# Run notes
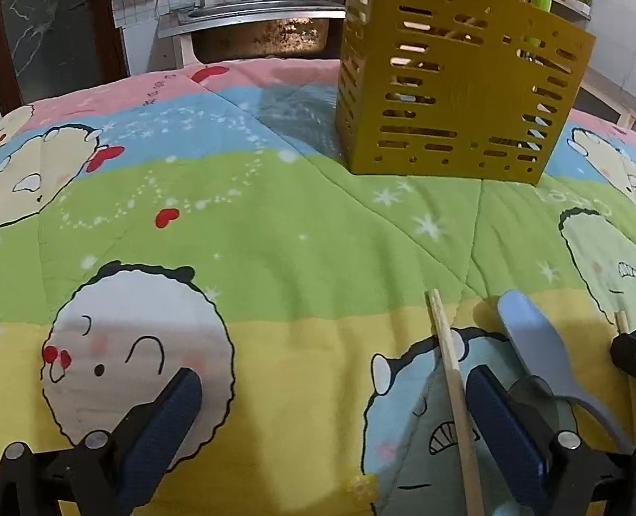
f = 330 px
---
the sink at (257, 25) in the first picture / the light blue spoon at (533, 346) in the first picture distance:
1024 mm
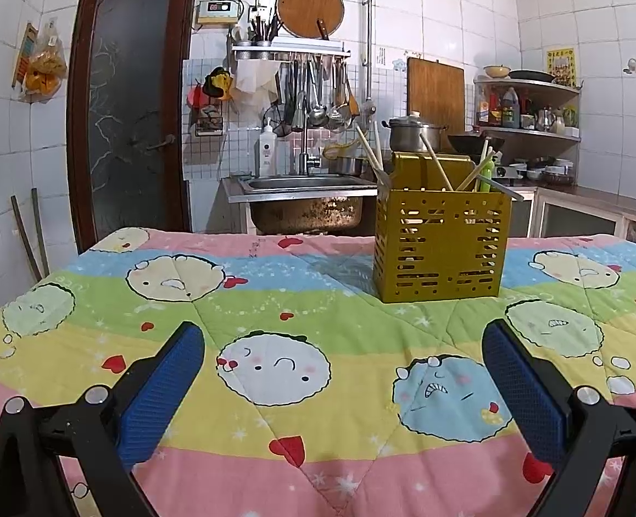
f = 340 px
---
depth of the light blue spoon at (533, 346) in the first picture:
114 mm
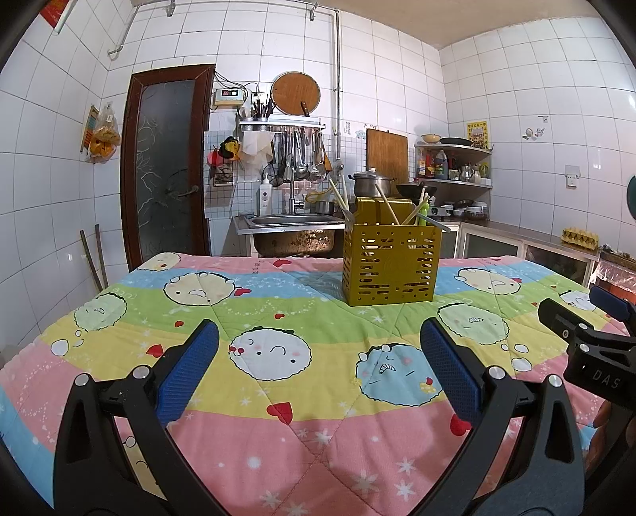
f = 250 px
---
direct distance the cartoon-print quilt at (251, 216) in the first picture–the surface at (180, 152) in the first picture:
87 mm
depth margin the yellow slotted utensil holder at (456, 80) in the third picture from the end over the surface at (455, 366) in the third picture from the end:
39 mm
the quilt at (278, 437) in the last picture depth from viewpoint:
149 mm
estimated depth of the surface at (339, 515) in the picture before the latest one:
142 mm
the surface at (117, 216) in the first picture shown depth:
168 mm
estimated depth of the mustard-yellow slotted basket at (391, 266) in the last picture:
369 mm
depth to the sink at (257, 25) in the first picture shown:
794 mm
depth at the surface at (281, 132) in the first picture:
223 mm
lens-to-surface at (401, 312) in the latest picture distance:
347 mm
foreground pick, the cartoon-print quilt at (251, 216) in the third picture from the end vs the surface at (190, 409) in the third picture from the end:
The surface at (190, 409) in the third picture from the end
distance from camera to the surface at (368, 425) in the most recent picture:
161 mm
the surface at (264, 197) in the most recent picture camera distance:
1569 mm
